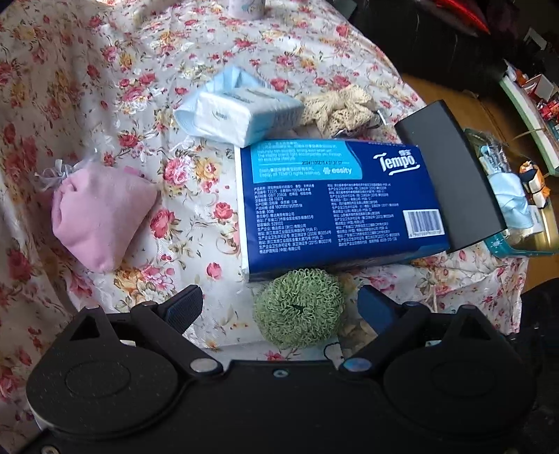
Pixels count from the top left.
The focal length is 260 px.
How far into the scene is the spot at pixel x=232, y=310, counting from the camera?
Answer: Maybe 19 centimetres.
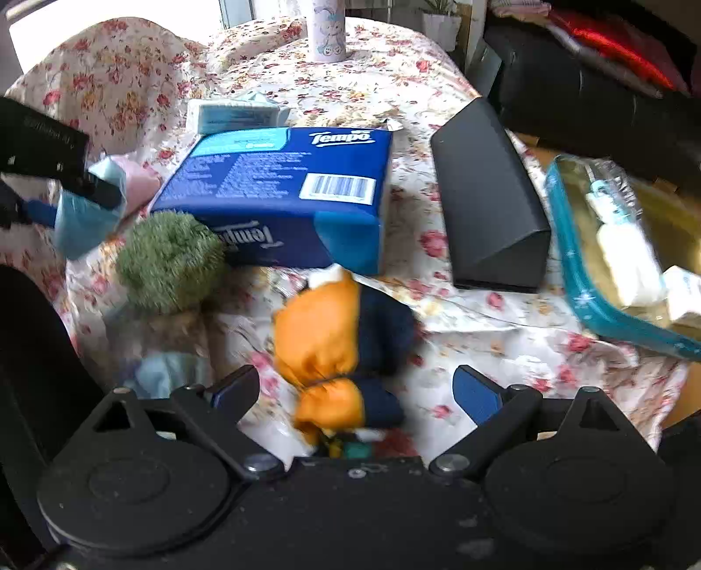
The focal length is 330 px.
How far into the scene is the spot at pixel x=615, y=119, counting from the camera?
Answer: Maybe 72 centimetres.
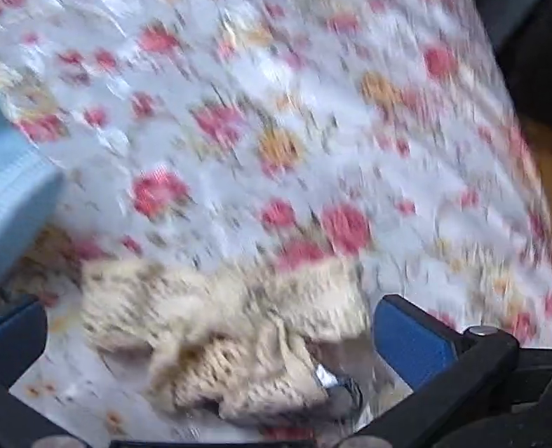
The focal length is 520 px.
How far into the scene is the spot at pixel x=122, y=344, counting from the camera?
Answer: Maybe 17 centimetres.
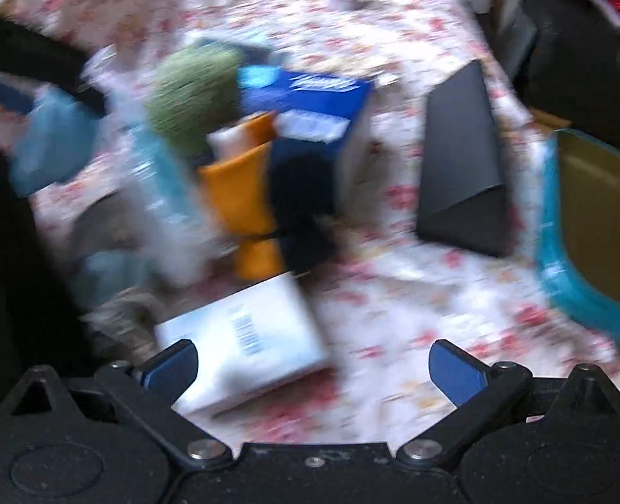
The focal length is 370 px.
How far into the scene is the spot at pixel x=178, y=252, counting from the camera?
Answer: Maybe 19 centimetres.
